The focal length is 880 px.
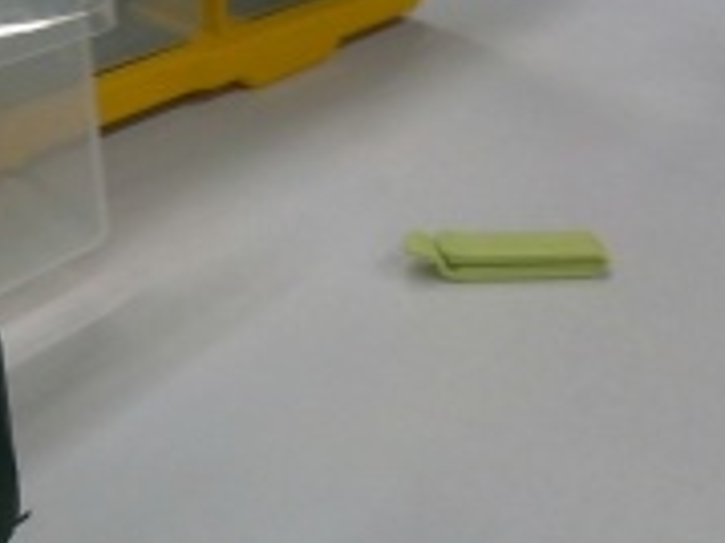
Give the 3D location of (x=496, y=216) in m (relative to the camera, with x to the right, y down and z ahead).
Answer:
(0.047, -0.019, 0.318)

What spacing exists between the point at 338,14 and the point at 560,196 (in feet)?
0.484

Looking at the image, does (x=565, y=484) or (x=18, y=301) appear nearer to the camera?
(x=565, y=484)

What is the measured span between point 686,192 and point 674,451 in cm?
13.9

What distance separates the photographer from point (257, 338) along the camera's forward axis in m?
0.256

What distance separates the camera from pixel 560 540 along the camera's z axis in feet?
0.678

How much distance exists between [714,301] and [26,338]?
0.697ft

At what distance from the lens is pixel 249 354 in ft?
0.822

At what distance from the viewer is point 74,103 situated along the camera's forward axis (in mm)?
222

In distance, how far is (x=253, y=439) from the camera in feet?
0.736

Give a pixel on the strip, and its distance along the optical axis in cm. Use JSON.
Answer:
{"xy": [512, 253], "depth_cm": 28.3}

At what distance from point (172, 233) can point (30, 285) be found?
0.051 m

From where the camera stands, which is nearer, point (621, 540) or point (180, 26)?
point (621, 540)

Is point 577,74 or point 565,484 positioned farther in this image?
point 577,74

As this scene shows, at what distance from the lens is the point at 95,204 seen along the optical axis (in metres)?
0.243

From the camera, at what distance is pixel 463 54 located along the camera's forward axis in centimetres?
43.5

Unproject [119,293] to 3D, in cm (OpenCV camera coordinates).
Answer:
(-7.5, 0.7, 26.7)

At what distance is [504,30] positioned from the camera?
463 mm
